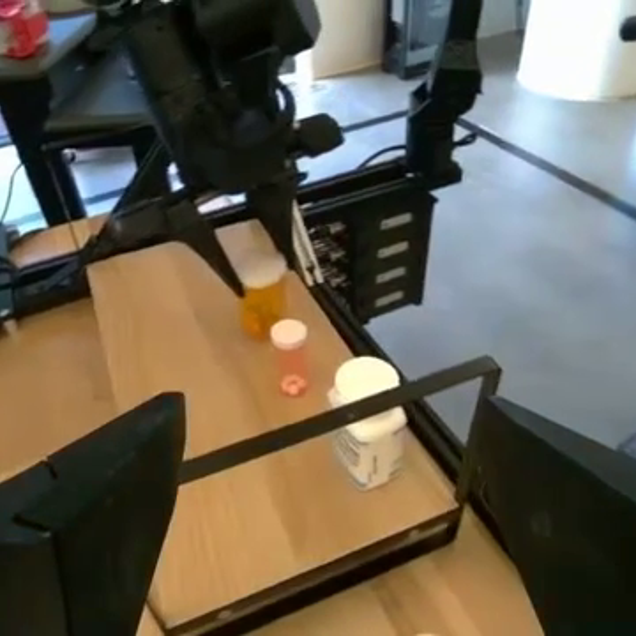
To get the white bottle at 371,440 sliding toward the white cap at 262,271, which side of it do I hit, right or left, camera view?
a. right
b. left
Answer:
a
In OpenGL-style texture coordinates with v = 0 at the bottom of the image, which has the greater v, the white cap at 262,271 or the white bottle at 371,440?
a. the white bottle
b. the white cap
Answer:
b
